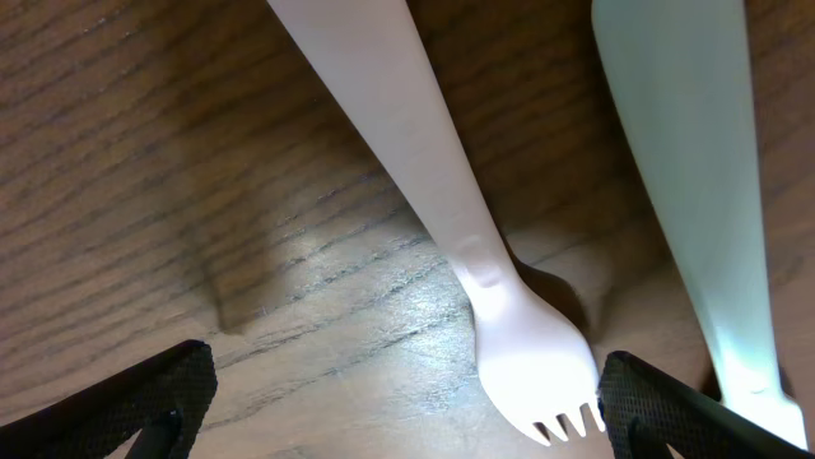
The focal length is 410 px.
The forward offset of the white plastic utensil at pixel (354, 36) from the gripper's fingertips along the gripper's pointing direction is 0.4 in.
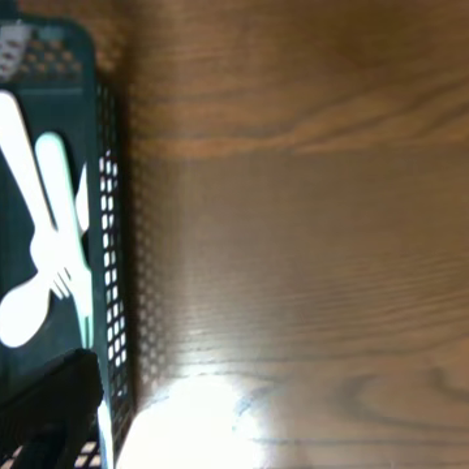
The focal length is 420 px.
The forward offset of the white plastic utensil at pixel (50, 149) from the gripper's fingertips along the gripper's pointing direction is 9.5 in.
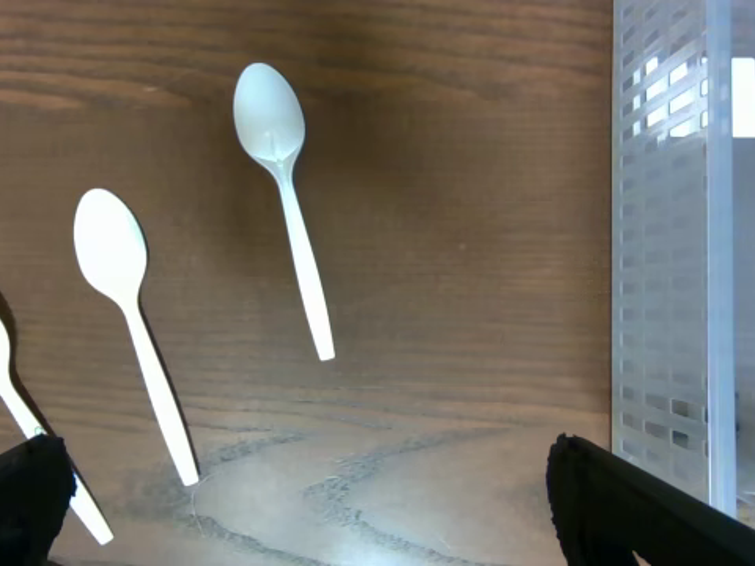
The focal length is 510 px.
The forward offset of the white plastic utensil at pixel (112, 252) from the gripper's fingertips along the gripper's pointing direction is 7.4 in.
